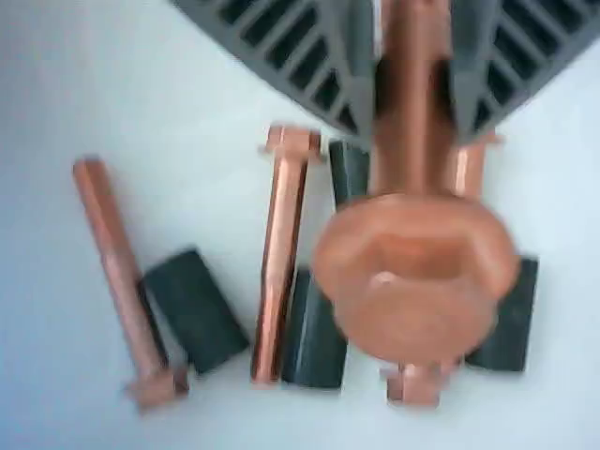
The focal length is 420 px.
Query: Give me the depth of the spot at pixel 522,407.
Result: Along the camera's viewing axis, the spot at pixel 522,407 is 27.6cm out.
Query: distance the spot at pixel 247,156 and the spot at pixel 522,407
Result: A string stretched from the spot at pixel 247,156 to the spot at pixel 522,407 would measure 24.1cm.
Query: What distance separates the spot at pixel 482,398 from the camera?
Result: From the lens, the spot at pixel 482,398 is about 27.6cm away.
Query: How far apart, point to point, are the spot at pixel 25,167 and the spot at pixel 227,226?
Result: A straight line from the spot at pixel 25,167 to the spot at pixel 227,226 would be 13.5cm long.
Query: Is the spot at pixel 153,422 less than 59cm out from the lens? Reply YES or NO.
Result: YES
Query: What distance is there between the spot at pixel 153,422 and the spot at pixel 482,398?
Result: Between the spot at pixel 153,422 and the spot at pixel 482,398, the distance is 21.8cm.
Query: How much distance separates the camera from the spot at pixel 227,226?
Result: The distance from the camera to the spot at pixel 227,226 comes out to 27.5cm.
